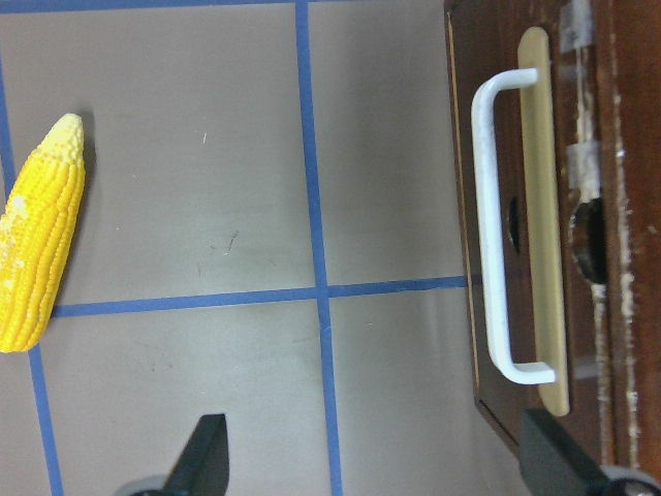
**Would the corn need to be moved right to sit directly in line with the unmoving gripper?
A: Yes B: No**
A: Yes

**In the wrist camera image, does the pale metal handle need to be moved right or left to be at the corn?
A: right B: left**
B: left

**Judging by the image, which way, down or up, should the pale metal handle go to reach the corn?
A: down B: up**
B: up

